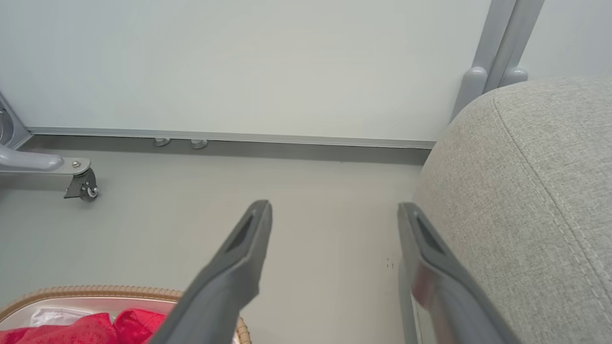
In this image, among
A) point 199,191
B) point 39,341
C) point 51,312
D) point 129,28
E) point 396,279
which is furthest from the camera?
point 199,191

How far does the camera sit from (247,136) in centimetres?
68.0

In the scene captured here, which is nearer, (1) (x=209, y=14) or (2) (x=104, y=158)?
(1) (x=209, y=14)

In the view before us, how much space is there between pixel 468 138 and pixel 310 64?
352 millimetres

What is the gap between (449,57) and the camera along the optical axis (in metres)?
0.525

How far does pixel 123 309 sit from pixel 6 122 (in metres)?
0.627

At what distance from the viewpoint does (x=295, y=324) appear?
45.2 centimetres

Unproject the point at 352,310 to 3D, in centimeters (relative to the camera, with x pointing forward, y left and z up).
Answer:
(46.0, -6.9, -20.6)

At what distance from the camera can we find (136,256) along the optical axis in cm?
55.5

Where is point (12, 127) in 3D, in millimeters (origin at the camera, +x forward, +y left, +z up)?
(713, 647, 99)

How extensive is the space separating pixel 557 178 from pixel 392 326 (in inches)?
13.04

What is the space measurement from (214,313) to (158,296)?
0.322m

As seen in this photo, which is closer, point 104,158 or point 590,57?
point 590,57

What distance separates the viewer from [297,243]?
1.823ft

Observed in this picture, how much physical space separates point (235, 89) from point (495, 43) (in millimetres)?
457

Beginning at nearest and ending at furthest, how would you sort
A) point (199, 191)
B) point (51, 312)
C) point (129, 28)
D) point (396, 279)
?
point (51, 312) < point (396, 279) < point (129, 28) < point (199, 191)

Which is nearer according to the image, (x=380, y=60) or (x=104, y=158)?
(x=380, y=60)

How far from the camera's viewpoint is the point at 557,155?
8.08 inches

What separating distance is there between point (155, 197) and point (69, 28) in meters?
0.334

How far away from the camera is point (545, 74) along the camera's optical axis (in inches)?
20.64

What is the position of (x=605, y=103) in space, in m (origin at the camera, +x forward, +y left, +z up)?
(0.225, -0.226, 0.052)

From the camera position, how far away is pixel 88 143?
0.816m

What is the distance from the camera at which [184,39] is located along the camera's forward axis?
560 millimetres
